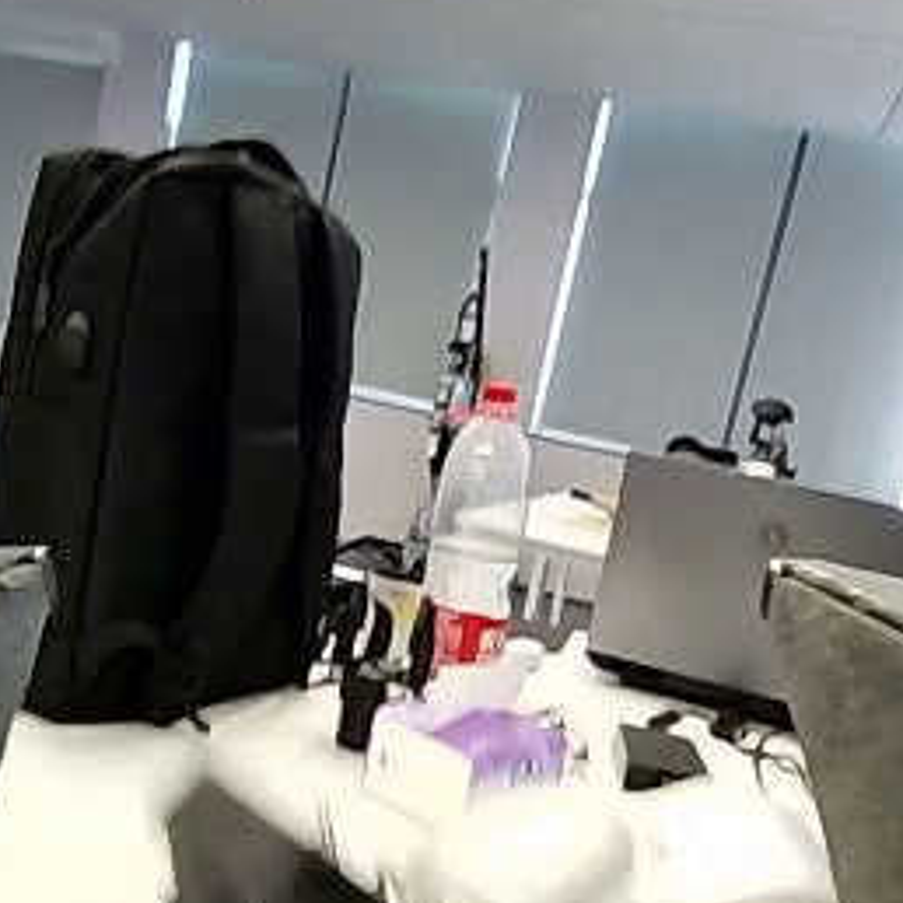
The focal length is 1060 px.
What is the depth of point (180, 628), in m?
0.761
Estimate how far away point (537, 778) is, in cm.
76.0
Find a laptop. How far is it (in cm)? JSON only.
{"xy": [680, 628], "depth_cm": 119.3}
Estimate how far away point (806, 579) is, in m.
0.092
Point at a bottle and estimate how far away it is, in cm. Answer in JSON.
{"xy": [477, 530], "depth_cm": 89.4}
